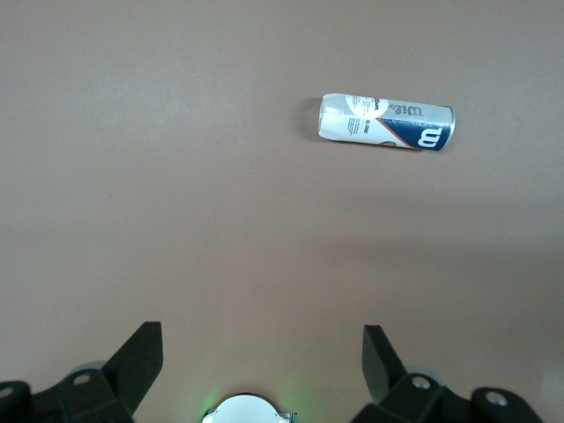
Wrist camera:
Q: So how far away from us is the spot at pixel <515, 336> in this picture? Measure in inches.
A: 27.3 inches
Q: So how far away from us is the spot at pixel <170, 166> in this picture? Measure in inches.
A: 24.8 inches
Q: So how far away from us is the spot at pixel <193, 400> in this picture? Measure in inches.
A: 28.9 inches
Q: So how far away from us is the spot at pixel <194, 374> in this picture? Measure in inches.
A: 28.3 inches
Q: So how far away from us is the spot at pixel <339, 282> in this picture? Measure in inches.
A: 26.5 inches
